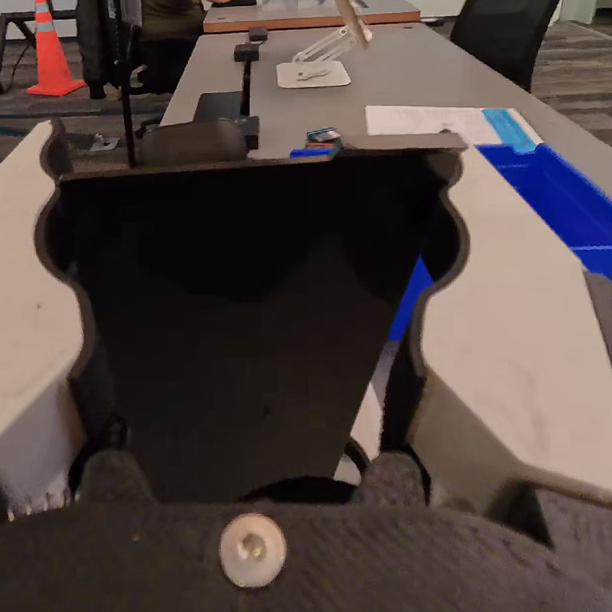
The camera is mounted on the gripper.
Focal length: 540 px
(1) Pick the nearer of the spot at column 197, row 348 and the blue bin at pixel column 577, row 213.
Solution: the spot at column 197, row 348
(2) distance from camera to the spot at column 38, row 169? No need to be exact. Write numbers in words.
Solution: one hundred millimetres
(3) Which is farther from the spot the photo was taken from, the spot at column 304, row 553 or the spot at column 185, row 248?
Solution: the spot at column 185, row 248
